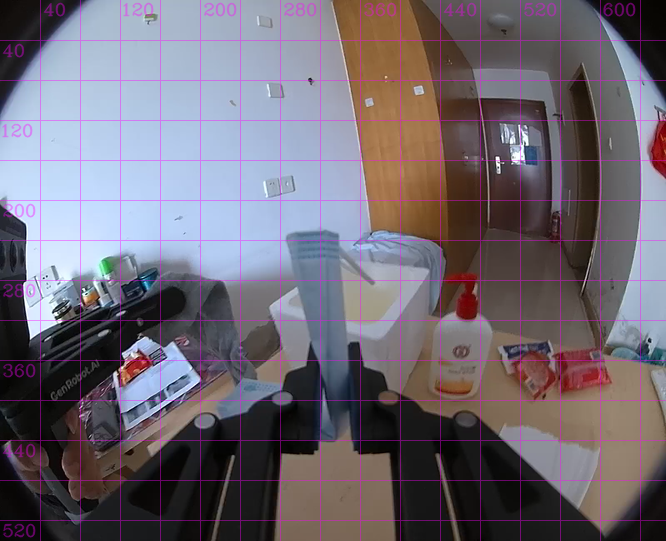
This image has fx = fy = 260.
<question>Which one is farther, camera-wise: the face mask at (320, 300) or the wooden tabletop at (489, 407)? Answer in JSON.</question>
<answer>{"value": "wooden tabletop"}</answer>
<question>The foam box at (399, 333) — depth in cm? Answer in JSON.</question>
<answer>{"value_cm": 28.8}</answer>
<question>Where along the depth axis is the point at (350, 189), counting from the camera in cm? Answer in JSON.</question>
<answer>{"value_cm": 156.5}</answer>
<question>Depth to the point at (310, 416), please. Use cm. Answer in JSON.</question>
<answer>{"value_cm": 7.1}</answer>
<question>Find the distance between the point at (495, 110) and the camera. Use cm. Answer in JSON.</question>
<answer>{"value_cm": 240.5}</answer>
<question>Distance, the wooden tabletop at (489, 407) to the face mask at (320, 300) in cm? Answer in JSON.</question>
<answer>{"value_cm": 35.3}</answer>
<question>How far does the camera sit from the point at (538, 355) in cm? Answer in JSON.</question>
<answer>{"value_cm": 31.1}</answer>
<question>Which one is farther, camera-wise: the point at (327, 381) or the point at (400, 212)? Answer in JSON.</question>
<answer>{"value": "point at (400, 212)"}</answer>
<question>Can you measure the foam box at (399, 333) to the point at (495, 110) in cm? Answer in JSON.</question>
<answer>{"value_cm": 393.6}</answer>
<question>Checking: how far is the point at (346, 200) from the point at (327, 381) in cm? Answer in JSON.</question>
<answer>{"value_cm": 158.1}</answer>
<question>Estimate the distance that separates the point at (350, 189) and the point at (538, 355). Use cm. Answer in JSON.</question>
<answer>{"value_cm": 147.0}</answer>
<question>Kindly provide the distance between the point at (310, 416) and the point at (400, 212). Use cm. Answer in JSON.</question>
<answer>{"value_cm": 169.5}</answer>
